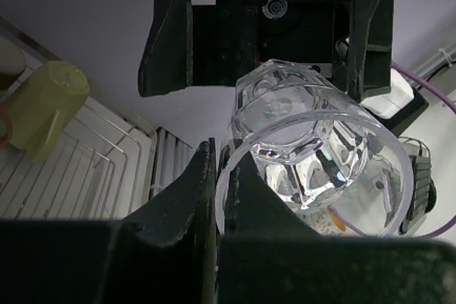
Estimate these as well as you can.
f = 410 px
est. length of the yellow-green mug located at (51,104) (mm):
128
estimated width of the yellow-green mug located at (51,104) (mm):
77
